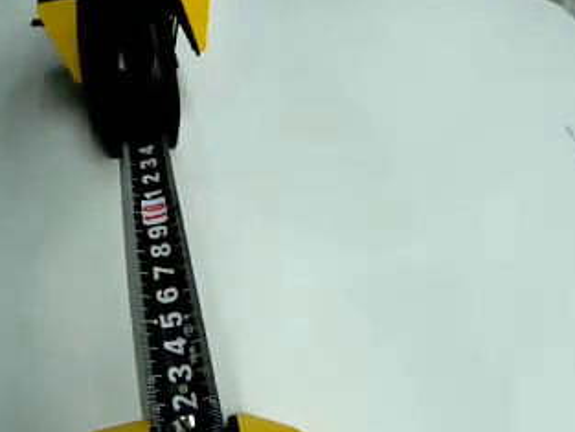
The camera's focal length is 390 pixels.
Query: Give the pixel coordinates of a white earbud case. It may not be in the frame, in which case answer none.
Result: none
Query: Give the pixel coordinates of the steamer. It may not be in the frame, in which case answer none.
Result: none
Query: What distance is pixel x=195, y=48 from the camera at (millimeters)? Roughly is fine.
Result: Roughly 196 mm from the viewpoint.
